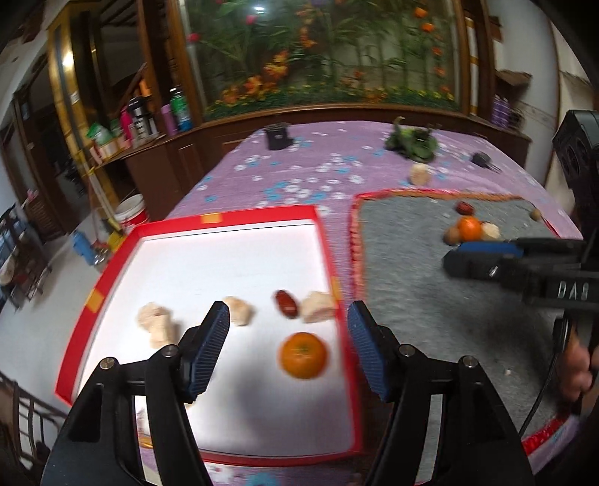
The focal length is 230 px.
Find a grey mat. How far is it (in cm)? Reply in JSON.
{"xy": [412, 243], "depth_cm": 23.6}
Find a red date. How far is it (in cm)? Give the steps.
Location: (286, 304)
Endpoints: (275, 291), (297, 317)
Size in pixels = √((297 − 275)² + (317 − 291)²) = 34 px
True size ≈ 2.9 cm
Depth = focal length × true size / size in pixels = 230 × 2.9 / 34 = 19.6 cm
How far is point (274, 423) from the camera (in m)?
0.12
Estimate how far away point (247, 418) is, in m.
0.12
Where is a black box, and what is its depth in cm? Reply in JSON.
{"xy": [278, 137], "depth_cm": 52.4}
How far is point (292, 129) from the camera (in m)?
0.69
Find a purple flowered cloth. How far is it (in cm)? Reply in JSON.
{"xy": [300, 180], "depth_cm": 39.9}
